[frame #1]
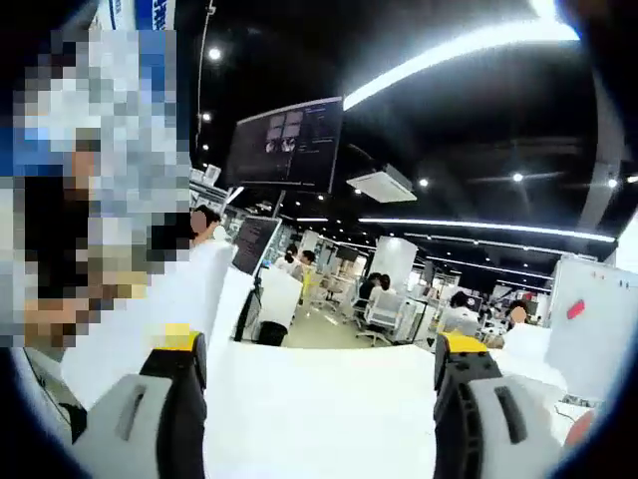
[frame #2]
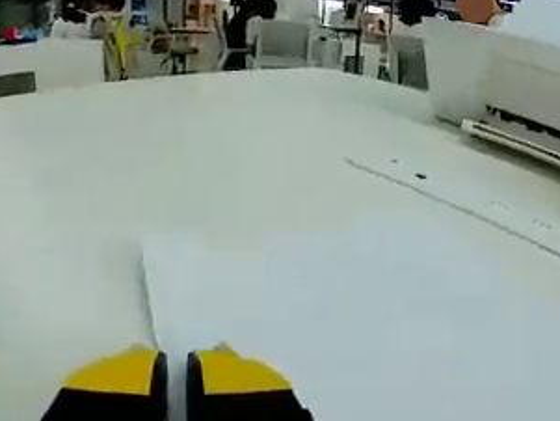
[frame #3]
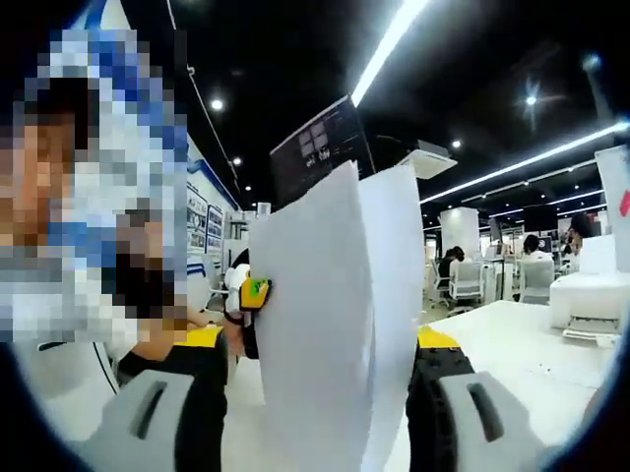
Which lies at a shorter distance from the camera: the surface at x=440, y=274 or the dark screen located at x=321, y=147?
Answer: dark screen located at x=321, y=147
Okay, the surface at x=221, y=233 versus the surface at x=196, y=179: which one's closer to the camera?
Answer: surface at x=196, y=179
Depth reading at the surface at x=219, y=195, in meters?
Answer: 3.77
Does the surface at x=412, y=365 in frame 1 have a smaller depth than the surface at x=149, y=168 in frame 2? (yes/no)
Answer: No
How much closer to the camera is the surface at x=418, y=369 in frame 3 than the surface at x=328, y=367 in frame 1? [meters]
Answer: 0.47
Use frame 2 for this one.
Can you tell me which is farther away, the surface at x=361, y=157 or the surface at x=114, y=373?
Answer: surface at x=361, y=157
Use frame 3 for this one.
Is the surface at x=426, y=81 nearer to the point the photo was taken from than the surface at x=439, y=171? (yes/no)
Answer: Yes
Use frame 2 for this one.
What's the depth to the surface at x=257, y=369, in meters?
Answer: 0.10
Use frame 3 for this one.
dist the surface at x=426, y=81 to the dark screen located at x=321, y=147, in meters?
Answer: 2.04
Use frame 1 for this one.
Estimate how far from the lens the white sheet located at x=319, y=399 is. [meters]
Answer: 0.37
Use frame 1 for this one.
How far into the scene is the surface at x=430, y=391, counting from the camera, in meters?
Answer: 0.46
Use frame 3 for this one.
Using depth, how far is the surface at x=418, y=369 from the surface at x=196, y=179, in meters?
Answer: 3.28
